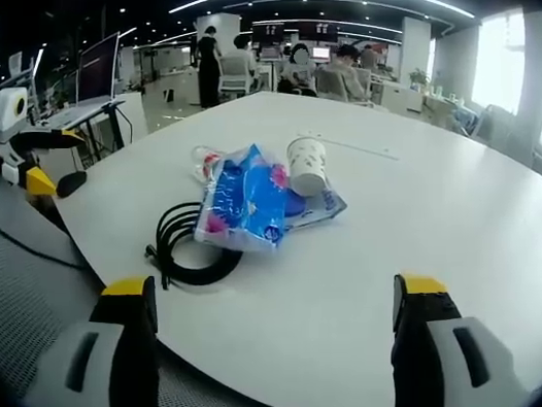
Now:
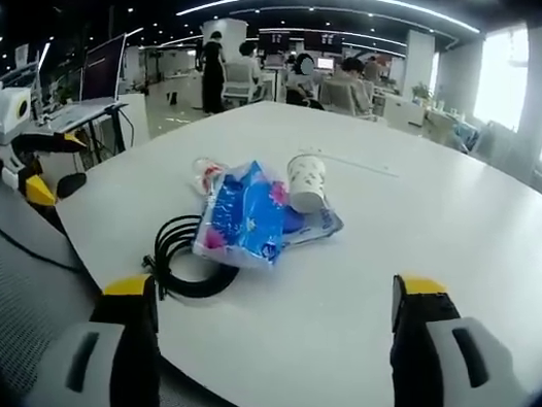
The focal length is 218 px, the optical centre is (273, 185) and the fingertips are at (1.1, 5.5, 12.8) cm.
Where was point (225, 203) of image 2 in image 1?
[225, 188]
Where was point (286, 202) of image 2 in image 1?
[287, 185]
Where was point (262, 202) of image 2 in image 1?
[262, 185]
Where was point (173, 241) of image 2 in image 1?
[175, 229]
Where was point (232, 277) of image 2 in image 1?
[235, 262]
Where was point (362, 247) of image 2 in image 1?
[365, 228]
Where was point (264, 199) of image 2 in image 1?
[264, 182]
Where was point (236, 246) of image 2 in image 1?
[238, 228]
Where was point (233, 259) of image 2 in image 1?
[235, 242]
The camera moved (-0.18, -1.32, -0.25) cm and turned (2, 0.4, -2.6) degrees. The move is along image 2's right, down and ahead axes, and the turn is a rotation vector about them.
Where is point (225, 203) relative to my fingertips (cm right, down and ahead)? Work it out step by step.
In image 1: (225, 188)
Lens distortion: small
With the camera's turn undone = (225, 188) rotated by (-2, -0.4, 2.6) degrees = (223, 193)
Disparity in y = 193 - 203 = -10 px
Pixels from centre = 193 - 185 = 8 px
Depth = (focal length * move down - pixels from centre * move ahead) / disparity = (218 * (-1.32) - 8 * (-0.25)) / (-10) = (-287.76 - (-2)) / (-10) = -285.76 / (-10) = 28.6 cm
Right of the camera = (x - centre x) * depth / focal length = (225 - 273) * 28.6 / 218 = -6.3 cm
Down from the camera = (y - centre y) * depth / focal length = (203 - 185) * 28.6 / 218 = 2.4 cm
From the fingertips = (right, down, depth) - fingertips = (-6.3, 2.4, 28.6) - (1.1, 5.5, 12.8) = (-7.4, -3.1, 15.8) cm
Between the fingers? no
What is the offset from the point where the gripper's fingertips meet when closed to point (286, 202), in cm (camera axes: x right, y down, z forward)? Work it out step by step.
In image 1: (287, 185)
Lens distortion: small
With the camera's turn undone = (287, 185) rotated by (-2, -0.4, 2.6) degrees = (285, 193)
Disparity in y = 193 - 202 = -9 px, too small to triangulate
Estimated depth ~ 37.1 cm
Right of the camera = (x - centre x) * depth / focal length = (286 - 273) * 37.1 / 218 = 2.2 cm
Down from the camera = (y - centre y) * depth / focal length = (202 - 185) * 37.1 / 218 = 2.9 cm
From the fingertips = (right, down, depth) - fingertips = (2.2, 2.9, 37.1) - (1.1, 5.5, 12.8) = (1.1, -2.6, 24.3) cm
Between the fingers? no
